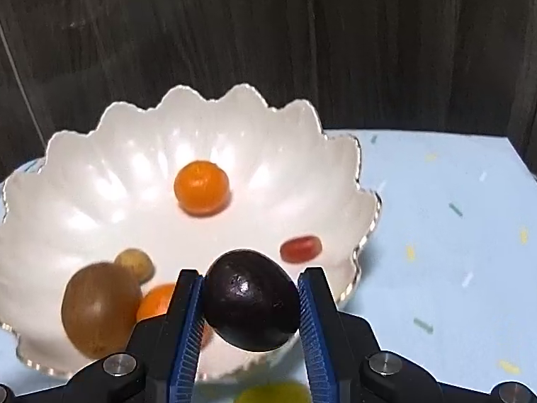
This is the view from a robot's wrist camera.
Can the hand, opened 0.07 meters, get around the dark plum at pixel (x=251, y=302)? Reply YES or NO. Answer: YES.
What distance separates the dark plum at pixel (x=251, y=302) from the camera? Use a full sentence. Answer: The distance from the camera to the dark plum at pixel (x=251, y=302) is 107 millimeters.
